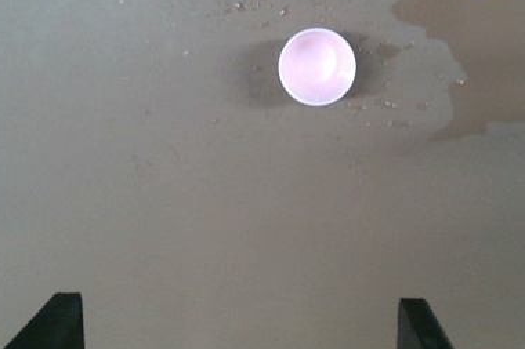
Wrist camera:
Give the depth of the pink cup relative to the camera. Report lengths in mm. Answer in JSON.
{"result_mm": 564}
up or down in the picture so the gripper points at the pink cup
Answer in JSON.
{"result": "up"}
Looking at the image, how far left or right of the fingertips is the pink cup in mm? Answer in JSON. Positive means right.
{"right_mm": 55}
